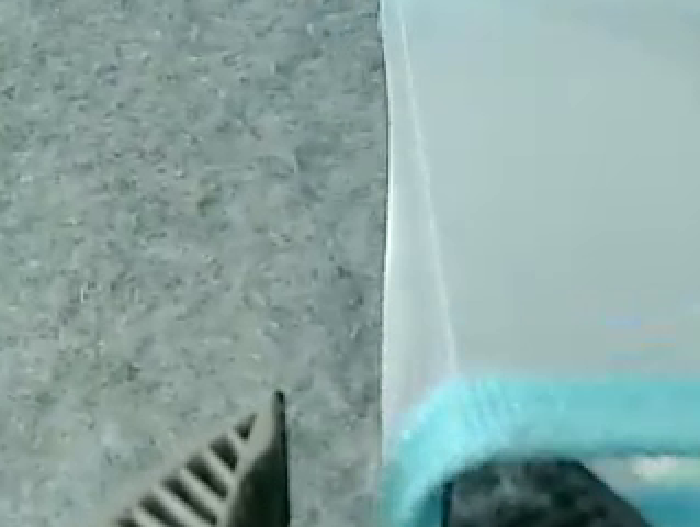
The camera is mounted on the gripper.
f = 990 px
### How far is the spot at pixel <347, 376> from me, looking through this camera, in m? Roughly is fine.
0.23

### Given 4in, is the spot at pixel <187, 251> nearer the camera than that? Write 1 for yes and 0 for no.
0

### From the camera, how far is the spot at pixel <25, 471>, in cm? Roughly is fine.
23

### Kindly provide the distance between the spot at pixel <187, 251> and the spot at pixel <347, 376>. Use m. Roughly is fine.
0.06

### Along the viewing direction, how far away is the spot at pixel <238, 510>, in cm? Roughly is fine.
10

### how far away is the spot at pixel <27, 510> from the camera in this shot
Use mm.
223

